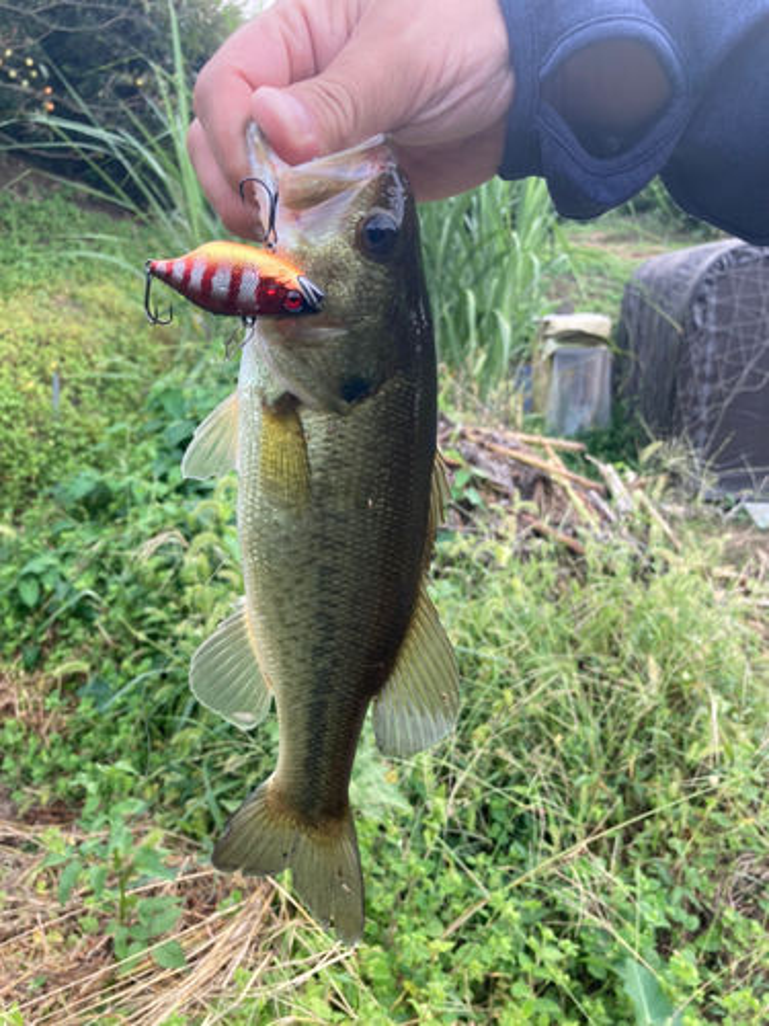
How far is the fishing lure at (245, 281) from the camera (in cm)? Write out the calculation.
Edge pixels: (145, 266), (324, 296)
Physical span ≈ 4.9 cm
Span in the image = √((324 − 145)² + (296 − 266)²) = 181 px
Focal length ≈ 820 px
Depth = focal length × physical span / span in the image = 820 × 4.9 / 181 = 22.2 cm
